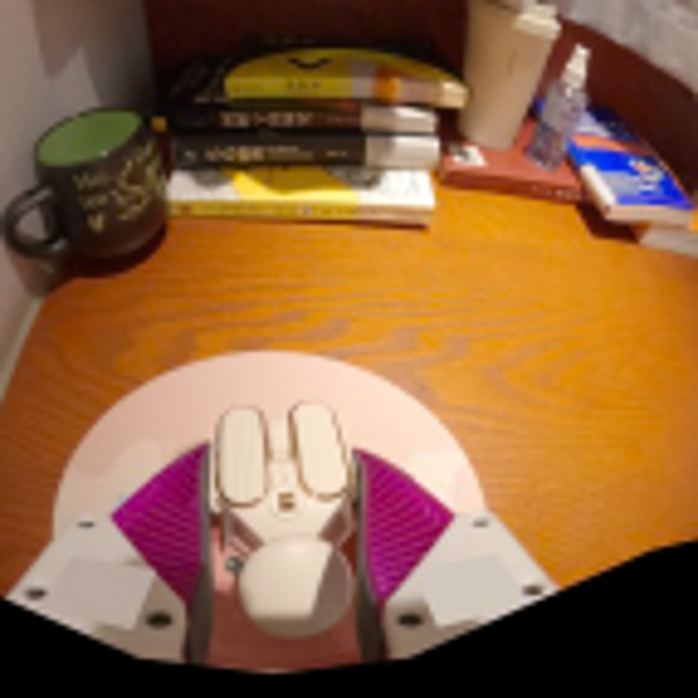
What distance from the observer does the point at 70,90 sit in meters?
0.237

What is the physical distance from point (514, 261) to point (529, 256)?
0.019 m

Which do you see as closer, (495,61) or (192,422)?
(192,422)

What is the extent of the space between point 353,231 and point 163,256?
147 millimetres

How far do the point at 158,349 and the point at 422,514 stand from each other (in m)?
0.198

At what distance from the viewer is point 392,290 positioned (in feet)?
0.967

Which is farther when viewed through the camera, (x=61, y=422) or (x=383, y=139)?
(x=383, y=139)

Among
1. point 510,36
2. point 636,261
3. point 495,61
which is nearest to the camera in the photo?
point 510,36

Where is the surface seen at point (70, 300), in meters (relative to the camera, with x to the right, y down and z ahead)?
(-0.196, -0.030, 0.256)

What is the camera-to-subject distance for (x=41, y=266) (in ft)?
0.819

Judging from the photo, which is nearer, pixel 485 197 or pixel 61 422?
pixel 61 422

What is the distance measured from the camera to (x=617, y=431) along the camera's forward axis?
252mm

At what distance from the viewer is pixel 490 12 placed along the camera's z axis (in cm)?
26.1

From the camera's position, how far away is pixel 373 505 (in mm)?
119

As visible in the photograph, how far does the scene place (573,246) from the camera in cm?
35.1

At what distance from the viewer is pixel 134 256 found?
0.285m

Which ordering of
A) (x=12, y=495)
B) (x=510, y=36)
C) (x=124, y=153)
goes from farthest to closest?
1. (x=510, y=36)
2. (x=124, y=153)
3. (x=12, y=495)

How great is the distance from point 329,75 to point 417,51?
128 millimetres

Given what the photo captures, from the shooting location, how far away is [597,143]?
378mm

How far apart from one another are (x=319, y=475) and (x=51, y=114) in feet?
1.005

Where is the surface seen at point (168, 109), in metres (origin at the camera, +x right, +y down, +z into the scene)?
(-0.146, -0.197, 0.291)

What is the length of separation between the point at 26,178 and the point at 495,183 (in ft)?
1.289

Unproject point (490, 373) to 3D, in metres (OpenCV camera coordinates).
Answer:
(0.092, 0.018, 0.267)
